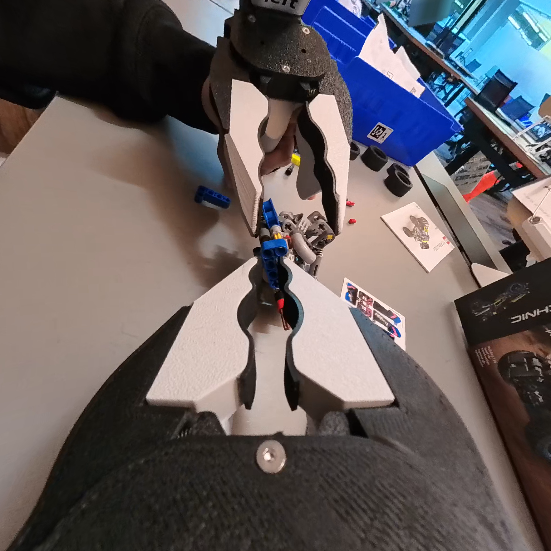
Which object has the greater depth, the spot at pixel (290, 381) or the spot at pixel (531, 91)?
A. the spot at pixel (290, 381) B. the spot at pixel (531, 91)
B.

Which is closer to where the photo was taken from, the spot at pixel (547, 23) or the spot at pixel (317, 139)?
A. the spot at pixel (317, 139) B. the spot at pixel (547, 23)
A.

Which is further into the scene, the spot at pixel (152, 9) or the spot at pixel (512, 49)?
A. the spot at pixel (152, 9) B. the spot at pixel (512, 49)
B.

Give the depth of the spot at pixel (195, 179) relative to the camera.
A. 24.2 centimetres B. 10.8 centimetres C. 7.2 centimetres D. 16.2 centimetres
A.

I'm wondering how far the spot at pixel (512, 49) is from the spot at pixel (531, 91).
A. 138.9 centimetres B. 83.4 centimetres
B.

